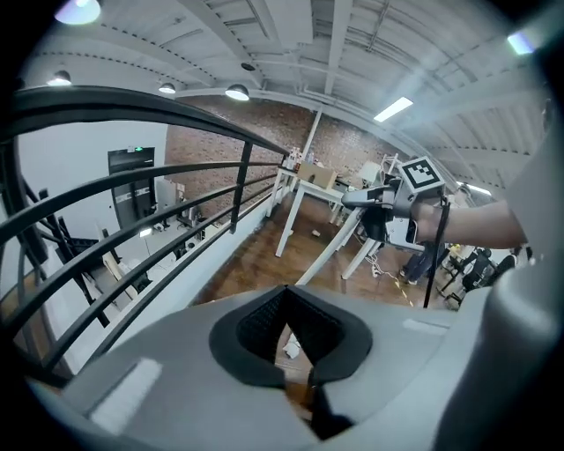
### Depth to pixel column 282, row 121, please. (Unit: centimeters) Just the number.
320

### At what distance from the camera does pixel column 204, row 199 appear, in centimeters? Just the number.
65

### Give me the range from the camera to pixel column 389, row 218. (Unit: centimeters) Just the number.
21

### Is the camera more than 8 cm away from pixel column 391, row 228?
Yes.

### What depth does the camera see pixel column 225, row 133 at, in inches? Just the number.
23

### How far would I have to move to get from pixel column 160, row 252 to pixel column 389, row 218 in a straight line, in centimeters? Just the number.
79

